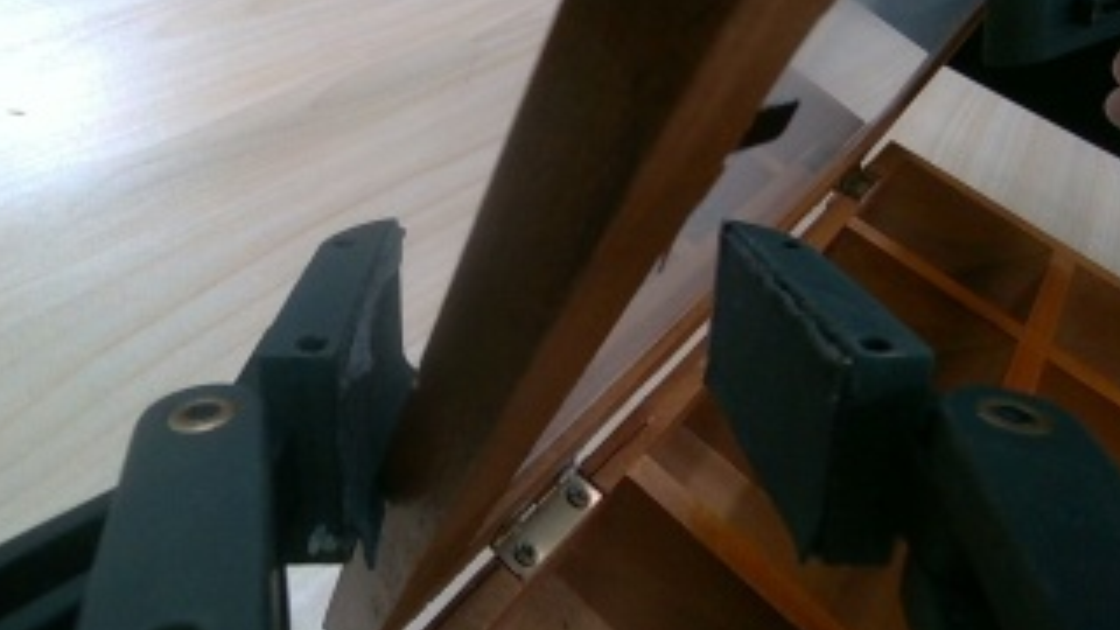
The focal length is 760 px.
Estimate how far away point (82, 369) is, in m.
0.19
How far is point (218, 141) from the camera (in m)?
0.27
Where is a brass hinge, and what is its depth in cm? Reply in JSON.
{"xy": [540, 526], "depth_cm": 14.1}
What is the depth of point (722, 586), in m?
0.14
